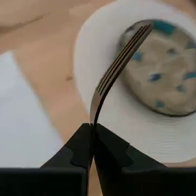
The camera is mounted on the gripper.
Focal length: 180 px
Would you say the surface at (65, 48) lies more than 77 cm from where the camera is? (yes/no)
no
Would you say the surface at (27, 22) lies more than 20 cm from where the camera is? (yes/no)
yes
Would you say the surface at (61, 107) lies more than 50 cm from where the camera is? (yes/no)
no
Would you say the surface at (58, 71) lies more than 40 cm from where the camera is? (yes/no)
no
Would you say the surface at (160, 115) lies more than 90 cm from where the camera is? (yes/no)
no
Would you say the surface at (148, 101) lies more than 60 cm from where the camera is? (yes/no)
no
